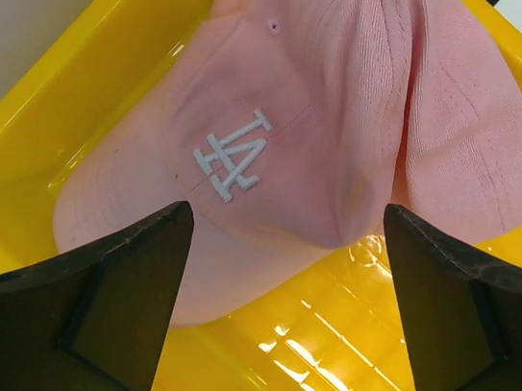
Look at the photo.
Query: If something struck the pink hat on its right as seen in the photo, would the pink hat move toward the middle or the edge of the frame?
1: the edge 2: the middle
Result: 2
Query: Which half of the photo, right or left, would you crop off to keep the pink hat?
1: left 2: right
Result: 1
